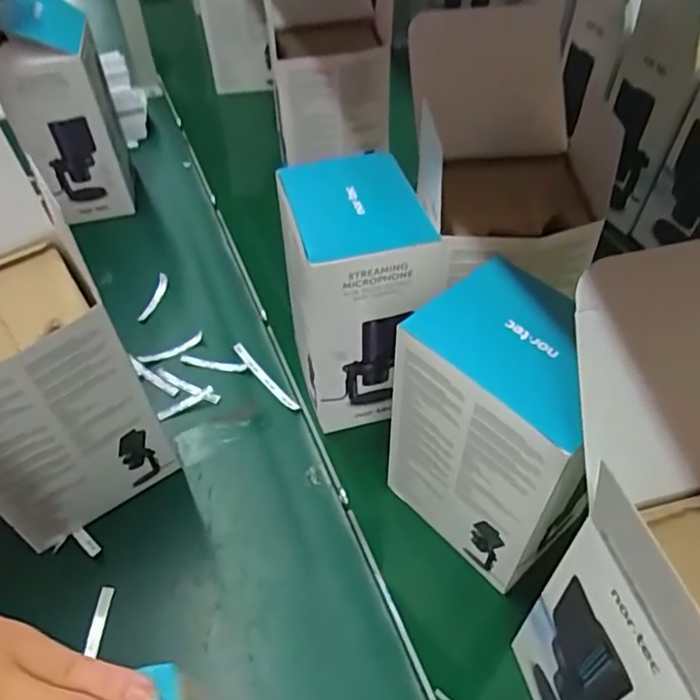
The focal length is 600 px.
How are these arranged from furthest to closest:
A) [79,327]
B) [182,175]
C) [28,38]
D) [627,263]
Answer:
[182,175] → [28,38] → [79,327] → [627,263]

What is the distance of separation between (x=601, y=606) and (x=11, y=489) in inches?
17.56

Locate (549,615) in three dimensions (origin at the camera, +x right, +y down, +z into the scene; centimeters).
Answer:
(13.9, 18.6, 41.8)

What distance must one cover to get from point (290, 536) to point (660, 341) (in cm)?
37.1

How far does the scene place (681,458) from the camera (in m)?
0.371

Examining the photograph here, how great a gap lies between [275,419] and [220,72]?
85.5 centimetres

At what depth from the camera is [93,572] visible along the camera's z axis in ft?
1.759

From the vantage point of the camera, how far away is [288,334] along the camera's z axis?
78.3 cm

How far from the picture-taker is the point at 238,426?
2.152ft

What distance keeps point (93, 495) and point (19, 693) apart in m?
0.333

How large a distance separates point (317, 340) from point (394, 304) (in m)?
0.084

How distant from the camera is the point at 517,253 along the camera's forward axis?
51.8 centimetres

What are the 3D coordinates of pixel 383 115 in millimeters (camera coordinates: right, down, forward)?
(45, -319, 832)

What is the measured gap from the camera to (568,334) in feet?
1.363

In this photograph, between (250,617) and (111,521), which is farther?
(111,521)

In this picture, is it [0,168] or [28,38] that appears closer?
[0,168]

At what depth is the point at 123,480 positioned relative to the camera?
1.873ft

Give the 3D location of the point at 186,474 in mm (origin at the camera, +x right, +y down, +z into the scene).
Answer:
(-168, 128, 612)

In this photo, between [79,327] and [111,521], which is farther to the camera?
[111,521]

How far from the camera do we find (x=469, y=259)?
0.524 metres

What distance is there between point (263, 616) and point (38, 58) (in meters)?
0.701

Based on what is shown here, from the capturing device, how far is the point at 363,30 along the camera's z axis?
2.679 ft

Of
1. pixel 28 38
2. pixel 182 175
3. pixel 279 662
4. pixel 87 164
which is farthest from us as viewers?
pixel 182 175
